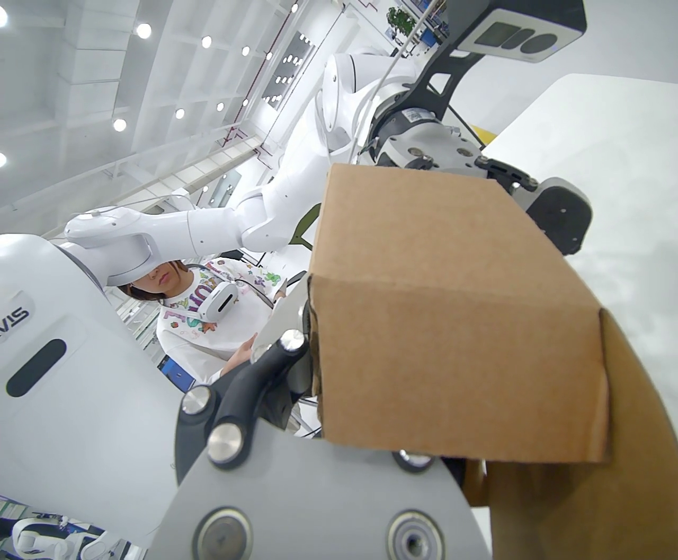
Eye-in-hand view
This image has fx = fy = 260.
Compare the depth of the spot at pixel (150, 181) and the spot at pixel (234, 102); which is closer to the camera? Answer: spot at pixel (150, 181)
how far between the spot at pixel (587, 161) and the spot at pixel (150, 181)
Use m. Leave out the unit. Answer: 6.21
Compare the depth of the spot at pixel (587, 161) and the spot at pixel (249, 17); which is closer to the camera? Answer: spot at pixel (587, 161)
Depth reading at the spot at pixel (268, 97) (m)? Leave out the unit. Answer: 5.55
What distance is the spot at pixel (142, 523) from the camera at (m)? Leave out the unit. Answer: 0.31
Could you check if the spot at pixel (553, 69) is closer to the camera than 2.2m? Write 1 for yes and 0 for no. Answer: 1
What is the distance between the spot at pixel (268, 97) and the spot at pixel (553, 69), measured point to point (m)? Leave out the unit. Answer: 5.79
